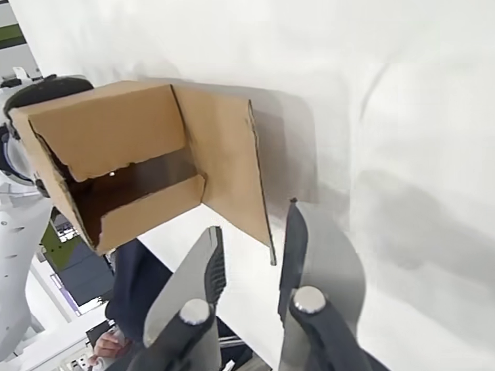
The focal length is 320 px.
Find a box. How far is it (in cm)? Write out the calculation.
Pixel: (127, 156)
Endpoints: (140, 234), (148, 83)
Apparent span = √((148 - 140)² + (234 - 83)²) = 151 px
Real span ≈ 8.1 cm
Depth = focal length · real span / apparent span = 320 · 8.1 / 151 = 17.2 cm
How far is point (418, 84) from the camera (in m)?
0.082
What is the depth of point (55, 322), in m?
4.982
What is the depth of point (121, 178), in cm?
19.5
